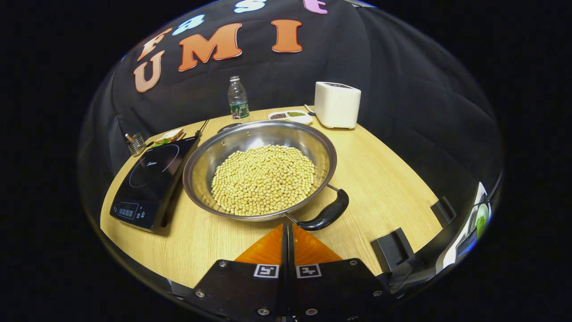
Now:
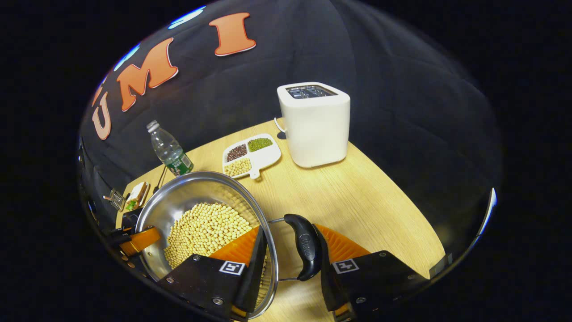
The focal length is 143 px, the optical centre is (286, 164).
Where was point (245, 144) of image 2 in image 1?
[284, 113]
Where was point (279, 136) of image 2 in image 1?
[309, 113]
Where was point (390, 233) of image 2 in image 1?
[384, 164]
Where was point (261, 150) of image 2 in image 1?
[297, 116]
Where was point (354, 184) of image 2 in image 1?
[359, 139]
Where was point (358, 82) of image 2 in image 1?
[370, 91]
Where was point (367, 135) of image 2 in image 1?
hidden
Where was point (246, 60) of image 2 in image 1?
[293, 59]
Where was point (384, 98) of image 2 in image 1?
[388, 105]
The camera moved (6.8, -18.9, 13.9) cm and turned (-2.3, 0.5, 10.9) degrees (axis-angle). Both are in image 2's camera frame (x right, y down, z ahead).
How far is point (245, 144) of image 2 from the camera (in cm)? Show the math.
Same point in image 1: (284, 113)
Lens distortion: too large to triangulate
Depth by eye ≈ 41.8 cm
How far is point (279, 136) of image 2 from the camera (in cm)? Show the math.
Same point in image 1: (309, 113)
Lens distortion: too large to triangulate
Depth by eye ≈ 43.8 cm
